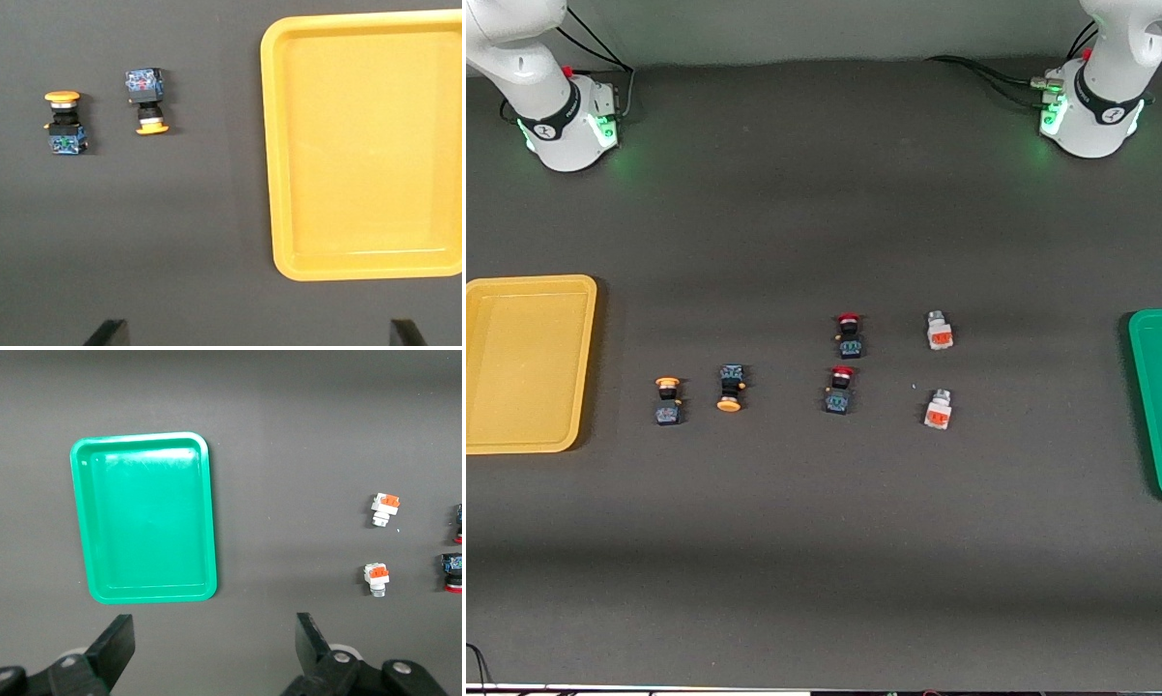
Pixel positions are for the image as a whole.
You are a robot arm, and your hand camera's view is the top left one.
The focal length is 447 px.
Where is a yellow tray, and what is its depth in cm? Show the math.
Location: (375, 143)
Endpoints: (375, 13), (385, 279)
Span in pixels = √((385 - 375)² + (279 - 13)²) = 266 px
Actual span ≈ 33.5 cm
Distance = focal length · actual span / span in pixels = 447 · 33.5 / 266 = 56.3 cm
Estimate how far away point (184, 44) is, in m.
0.542
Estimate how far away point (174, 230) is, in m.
0.611
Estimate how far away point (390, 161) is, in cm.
57.2
